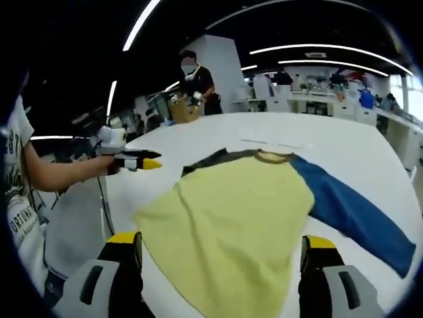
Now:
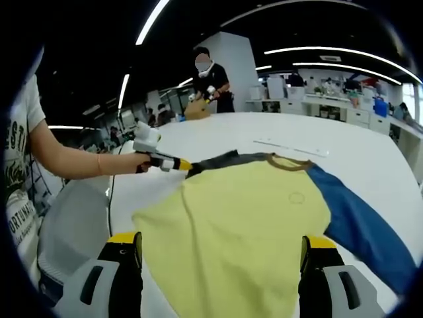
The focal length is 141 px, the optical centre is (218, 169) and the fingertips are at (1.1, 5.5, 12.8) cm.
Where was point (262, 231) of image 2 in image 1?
[255, 216]
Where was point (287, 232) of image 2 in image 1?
[279, 217]
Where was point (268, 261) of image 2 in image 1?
[264, 242]
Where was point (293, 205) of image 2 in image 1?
[281, 193]
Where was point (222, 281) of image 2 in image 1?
[224, 265]
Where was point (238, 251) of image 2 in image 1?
[236, 236]
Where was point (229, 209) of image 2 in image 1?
[223, 200]
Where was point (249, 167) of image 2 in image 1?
[238, 163]
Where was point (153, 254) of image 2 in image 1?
[157, 247]
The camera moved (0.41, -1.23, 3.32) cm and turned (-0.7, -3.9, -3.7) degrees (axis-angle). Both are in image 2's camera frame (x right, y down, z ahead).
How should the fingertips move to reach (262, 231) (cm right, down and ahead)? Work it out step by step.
Same point in image 1: (255, 216)
Lens distortion: too large to triangulate
Depth by eye ~ 18.9 cm
Right of the camera ~ 6.7 cm
Down from the camera ~ 9.2 cm
Offset = (right, down, depth) - fingertips = (6.7, 9.2, 18.9) - (1.1, 5.5, 12.8) = (5.6, 3.7, 6.1) cm
Is that point where the fingertips would close? no
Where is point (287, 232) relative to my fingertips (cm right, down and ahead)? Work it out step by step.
Same point in image 1: (279, 217)
Lens distortion: too large to triangulate
Depth by eye ~ 17.3 cm
Right of the camera ~ 10.2 cm
Down from the camera ~ 9.1 cm
Offset = (right, down, depth) - fingertips = (10.2, 9.1, 17.3) - (1.1, 5.5, 12.8) = (9.1, 3.6, 4.5) cm
Is that point where the fingertips would close? no
